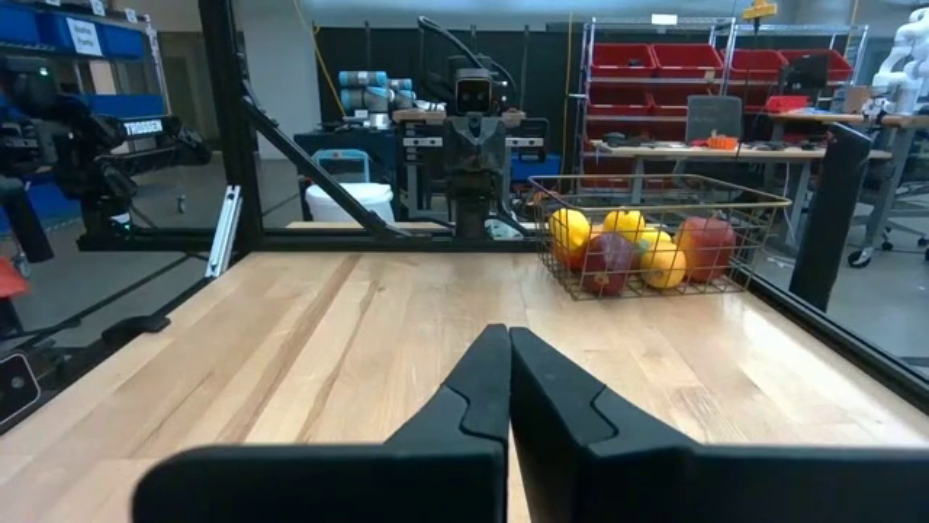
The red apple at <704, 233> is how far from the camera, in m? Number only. 0.616
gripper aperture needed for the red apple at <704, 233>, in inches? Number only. 2.7
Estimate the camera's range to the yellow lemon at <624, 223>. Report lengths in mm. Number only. 628
